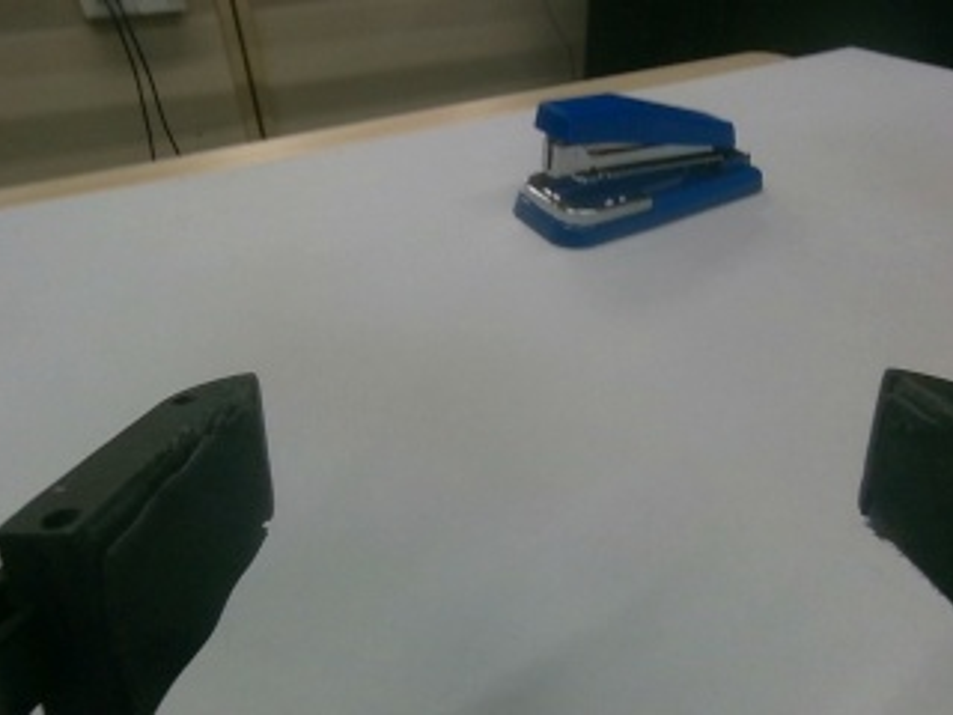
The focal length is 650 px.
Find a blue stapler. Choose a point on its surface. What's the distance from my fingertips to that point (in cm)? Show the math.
Where the fingertips would meet: at (556, 400), depth ≈ 11.4 cm
Blue stapler: at (647, 165), depth ≈ 31.6 cm
Ahead = object depth - fingertip depth = 31.6 - 11.4 = 20.2 cm
Right of the fingertips ≈ 6.2 cm
Down from the fingertips ≈ -10.2 cm
Straight-line distance = √(ahead² + right² + down²) = √(20.2² + 6.2² + (-10.2)²) = 23.5 cm
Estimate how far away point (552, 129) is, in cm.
28.7
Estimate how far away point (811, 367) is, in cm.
23.2
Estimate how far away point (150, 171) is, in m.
0.432
